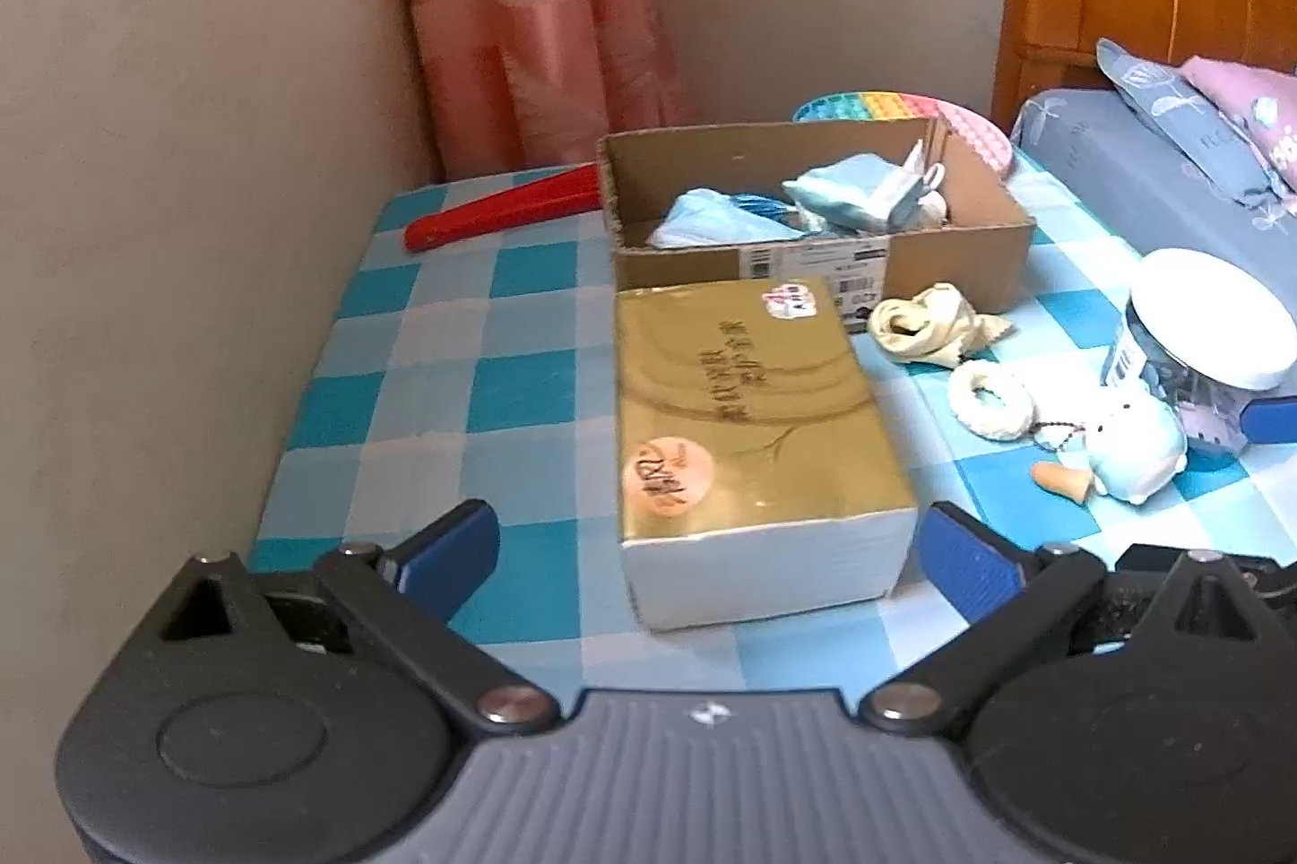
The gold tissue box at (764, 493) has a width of 8.9 cm.
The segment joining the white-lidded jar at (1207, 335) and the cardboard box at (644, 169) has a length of 33.0 cm.
